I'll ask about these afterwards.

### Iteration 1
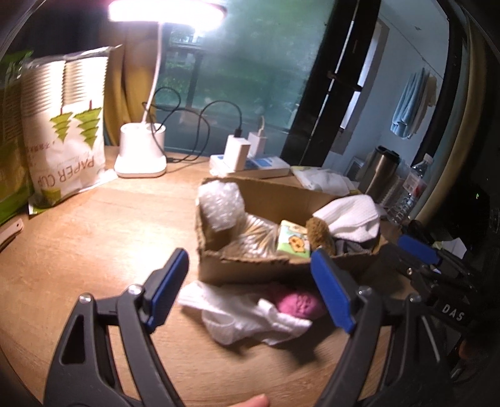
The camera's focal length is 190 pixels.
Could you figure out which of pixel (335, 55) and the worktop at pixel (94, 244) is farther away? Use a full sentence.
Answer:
From the camera's viewpoint, the farther of pixel (335, 55) and the worktop at pixel (94, 244) is pixel (335, 55).
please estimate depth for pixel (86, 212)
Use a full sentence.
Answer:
Seen from the camera, pixel (86, 212) lies at a depth of 20.6 cm.
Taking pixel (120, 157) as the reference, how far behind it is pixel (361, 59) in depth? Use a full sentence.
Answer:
Measured from the camera, pixel (361, 59) sits behind pixel (120, 157) by 7.5 cm.

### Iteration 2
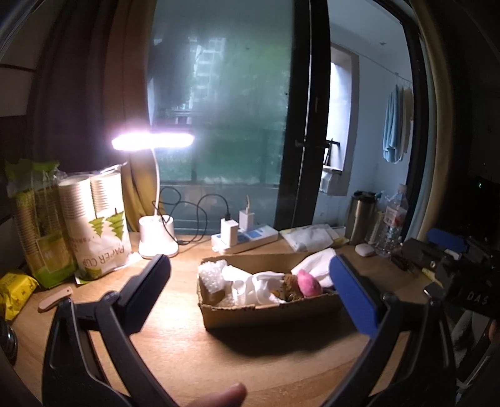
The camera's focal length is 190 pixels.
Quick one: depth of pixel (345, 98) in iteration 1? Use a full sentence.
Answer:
Seen from the camera, pixel (345, 98) in iteration 1 lies at a depth of 47.4 cm.
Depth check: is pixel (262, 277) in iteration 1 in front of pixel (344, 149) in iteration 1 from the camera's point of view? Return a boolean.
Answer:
True
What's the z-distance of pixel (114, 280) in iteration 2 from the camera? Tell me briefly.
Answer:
The depth at pixel (114, 280) in iteration 2 is 31.3 cm.
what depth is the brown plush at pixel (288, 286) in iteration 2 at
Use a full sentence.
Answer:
The brown plush at pixel (288, 286) in iteration 2 appears at a camera distance of 31.1 cm.
